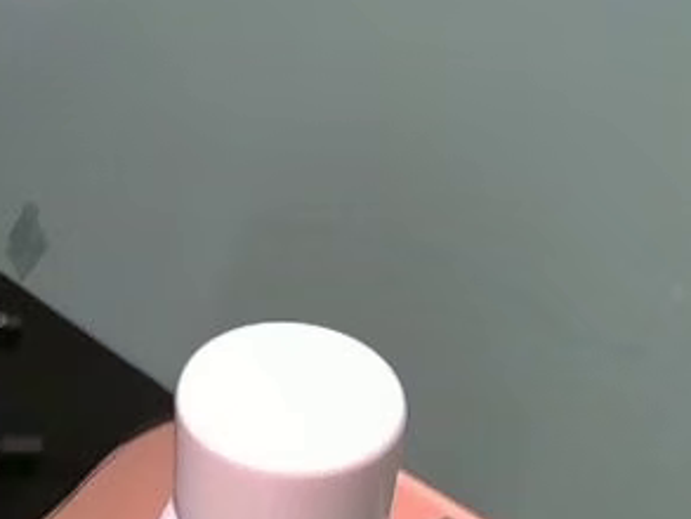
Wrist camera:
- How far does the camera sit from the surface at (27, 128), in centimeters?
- roughly 82.9 centimeters
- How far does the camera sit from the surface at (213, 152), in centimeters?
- roughly 66.5 centimeters
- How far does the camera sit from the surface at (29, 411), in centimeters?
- roughly 64.1 centimeters
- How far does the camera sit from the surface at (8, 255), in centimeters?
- roughly 88.0 centimeters
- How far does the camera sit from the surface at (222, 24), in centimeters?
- roughly 64.3 centimeters
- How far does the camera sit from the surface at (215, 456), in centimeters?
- roughly 12.2 centimeters
